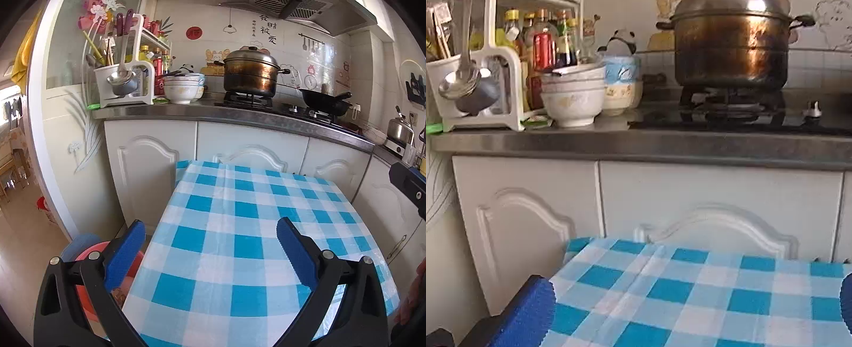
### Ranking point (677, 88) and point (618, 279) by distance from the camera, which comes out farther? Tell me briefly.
I think point (677, 88).

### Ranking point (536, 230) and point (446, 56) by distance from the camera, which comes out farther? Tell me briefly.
I think point (536, 230).

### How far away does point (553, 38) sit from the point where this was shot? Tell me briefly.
It's roughly 80.5 cm from the lens.

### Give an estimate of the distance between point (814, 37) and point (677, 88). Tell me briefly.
I get 43.6 cm.

